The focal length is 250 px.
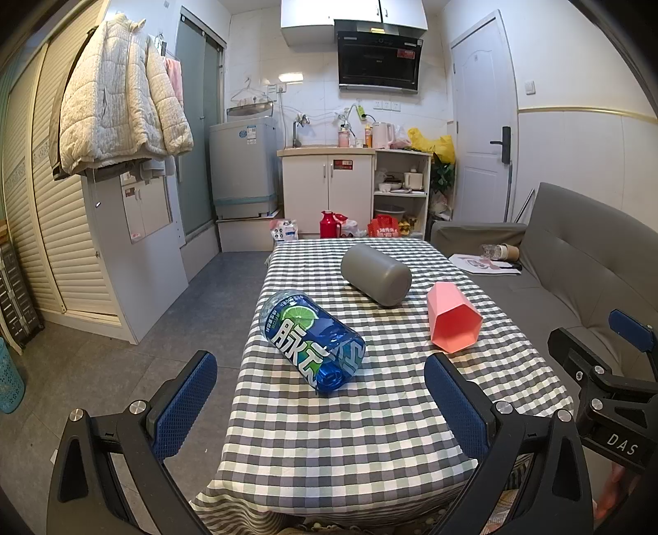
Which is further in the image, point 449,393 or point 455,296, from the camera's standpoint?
point 455,296

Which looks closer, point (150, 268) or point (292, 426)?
point (292, 426)

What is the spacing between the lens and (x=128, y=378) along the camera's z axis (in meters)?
0.79

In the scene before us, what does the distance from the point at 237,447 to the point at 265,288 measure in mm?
286

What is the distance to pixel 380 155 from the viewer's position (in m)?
1.92

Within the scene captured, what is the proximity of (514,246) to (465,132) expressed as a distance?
1265 millimetres

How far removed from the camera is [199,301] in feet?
4.46

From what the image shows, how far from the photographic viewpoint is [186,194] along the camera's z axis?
152.4 cm

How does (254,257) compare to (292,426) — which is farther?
(254,257)

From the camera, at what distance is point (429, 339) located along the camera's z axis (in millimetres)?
305

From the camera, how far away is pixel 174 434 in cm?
6.4

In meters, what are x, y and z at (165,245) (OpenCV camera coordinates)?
(-0.902, -0.212, 1.270)

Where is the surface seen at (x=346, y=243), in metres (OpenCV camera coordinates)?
(0.067, -0.098, 0.631)

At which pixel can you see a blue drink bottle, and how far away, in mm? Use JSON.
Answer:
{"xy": [315, 340], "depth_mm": 220}

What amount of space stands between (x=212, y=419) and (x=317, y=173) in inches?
69.28

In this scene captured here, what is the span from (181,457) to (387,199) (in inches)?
86.65

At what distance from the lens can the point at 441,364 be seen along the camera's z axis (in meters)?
0.09

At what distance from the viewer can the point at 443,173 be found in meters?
1.83
